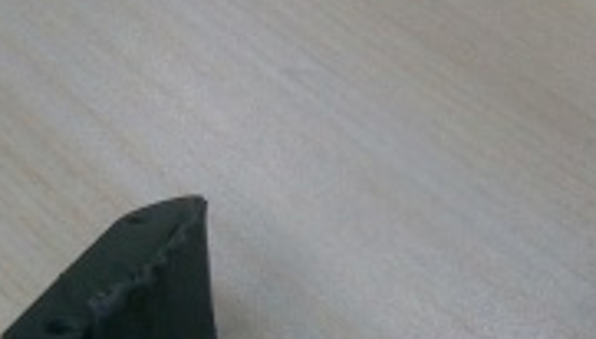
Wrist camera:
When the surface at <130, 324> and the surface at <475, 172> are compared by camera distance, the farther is the surface at <475, 172>.
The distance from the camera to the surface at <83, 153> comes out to 128 millimetres.
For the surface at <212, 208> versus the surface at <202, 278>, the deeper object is the surface at <212, 208>.
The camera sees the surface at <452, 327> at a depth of 106 millimetres.
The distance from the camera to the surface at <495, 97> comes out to 123 millimetres.
